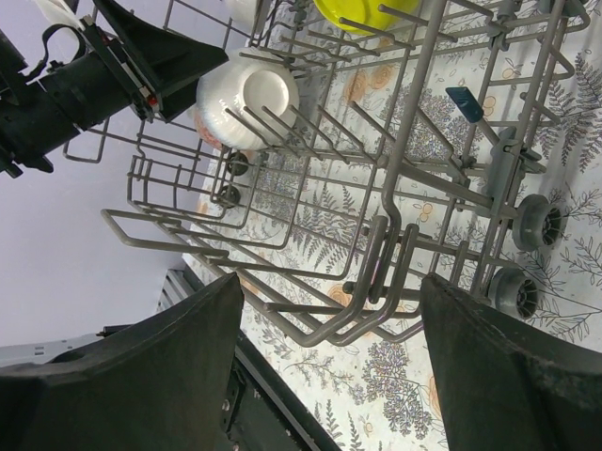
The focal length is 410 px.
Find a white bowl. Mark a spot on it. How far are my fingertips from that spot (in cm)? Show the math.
Where the fingertips would meet: at (329, 280), depth ≈ 14.9 cm
White bowl: at (252, 84), depth ≈ 42.3 cm
Ahead = object depth − fingertip depth = 42.3 − 14.9 = 27.4 cm
Right of the fingertips ≈ -8.2 cm
Down from the fingertips ≈ -17.1 cm
Straight-line distance = √(ahead² + right² + down²) = √(27.4² + (-8.2)² + (-17.1)²) = 33.3 cm
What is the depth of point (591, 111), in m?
0.26
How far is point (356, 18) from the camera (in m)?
0.35
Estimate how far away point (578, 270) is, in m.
0.24
